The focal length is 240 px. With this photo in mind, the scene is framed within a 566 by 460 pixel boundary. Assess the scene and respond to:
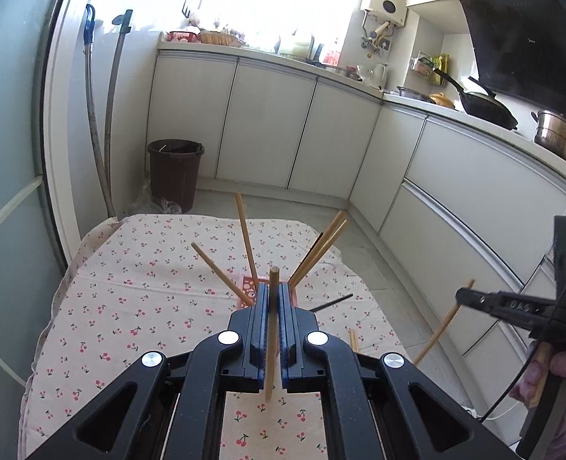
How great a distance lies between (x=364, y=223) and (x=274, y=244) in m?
0.910

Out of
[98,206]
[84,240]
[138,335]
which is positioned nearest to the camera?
[138,335]

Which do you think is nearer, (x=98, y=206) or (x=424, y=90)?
(x=98, y=206)

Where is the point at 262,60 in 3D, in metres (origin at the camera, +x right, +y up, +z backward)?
(-0.090, 0.803, -0.953)

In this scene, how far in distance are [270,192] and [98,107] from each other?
39.40 inches

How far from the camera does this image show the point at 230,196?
1.307 metres

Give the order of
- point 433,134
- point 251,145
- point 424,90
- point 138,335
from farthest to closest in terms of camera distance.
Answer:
point 424,90 > point 251,145 > point 433,134 > point 138,335

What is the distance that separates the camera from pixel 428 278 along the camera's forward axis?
82.1 cm

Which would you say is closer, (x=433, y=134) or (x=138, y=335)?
(x=138, y=335)

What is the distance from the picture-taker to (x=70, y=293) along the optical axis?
0.948 ft

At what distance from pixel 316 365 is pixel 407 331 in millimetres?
900

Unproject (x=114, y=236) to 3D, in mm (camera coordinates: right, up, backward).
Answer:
(-371, -15, -448)

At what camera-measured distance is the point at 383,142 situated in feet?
3.824

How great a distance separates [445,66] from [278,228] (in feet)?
5.462

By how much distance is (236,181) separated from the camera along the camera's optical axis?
128.9 cm

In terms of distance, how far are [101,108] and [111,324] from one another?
64.4 cm

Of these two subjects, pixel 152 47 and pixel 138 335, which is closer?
pixel 138 335

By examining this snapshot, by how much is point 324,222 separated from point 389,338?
967 mm

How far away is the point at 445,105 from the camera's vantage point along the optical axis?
1091 mm

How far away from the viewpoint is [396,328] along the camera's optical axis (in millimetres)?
776

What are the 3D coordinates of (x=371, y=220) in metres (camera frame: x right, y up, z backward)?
(0.470, 0.053, -1.238)

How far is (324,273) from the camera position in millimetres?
522

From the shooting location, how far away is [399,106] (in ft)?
3.373
